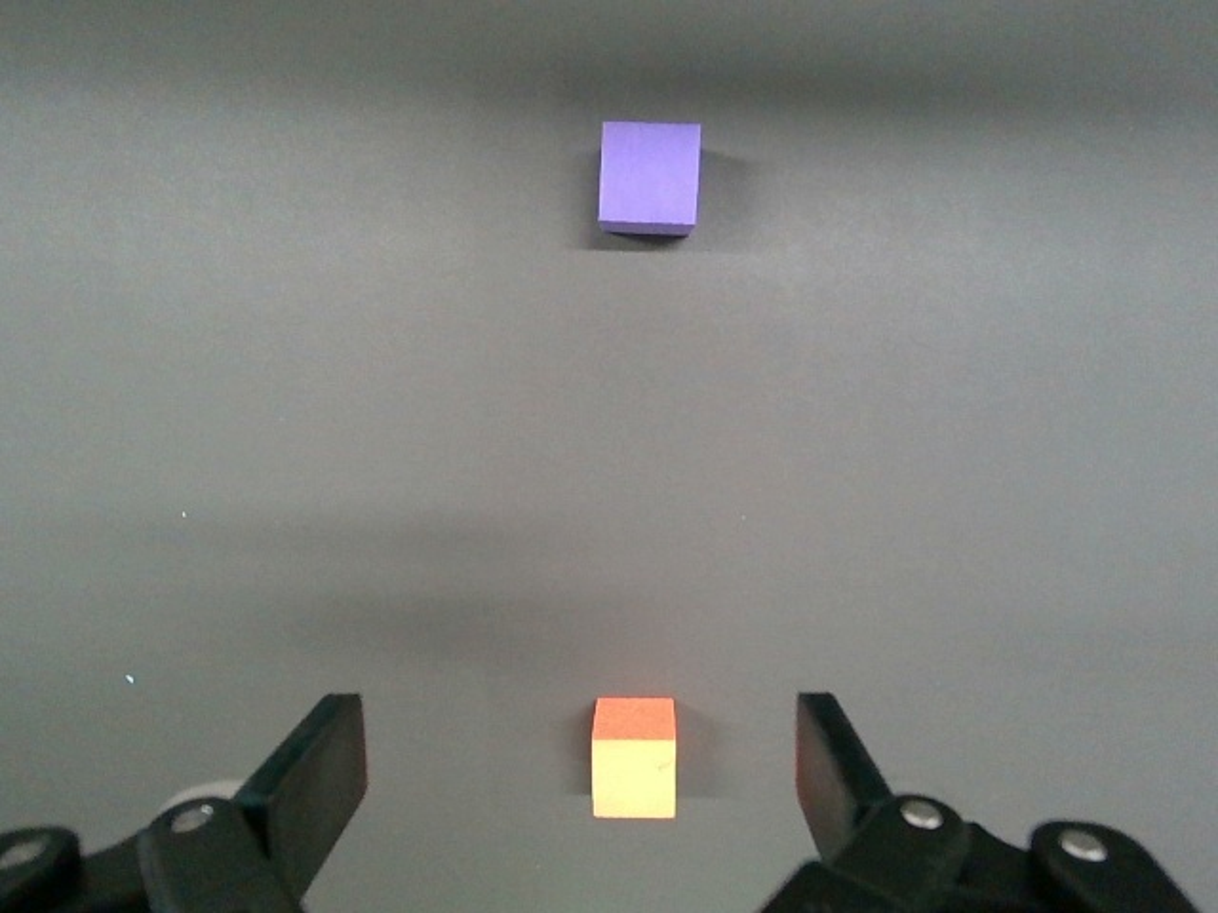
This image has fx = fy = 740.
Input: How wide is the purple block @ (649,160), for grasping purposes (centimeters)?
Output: About 5.9 cm.
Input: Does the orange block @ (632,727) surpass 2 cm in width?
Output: Yes.
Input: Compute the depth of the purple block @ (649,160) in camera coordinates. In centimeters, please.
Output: About 45.2 cm.
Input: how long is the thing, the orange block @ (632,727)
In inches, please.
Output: About 3.2 in.
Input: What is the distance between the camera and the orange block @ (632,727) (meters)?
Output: About 0.537 m.
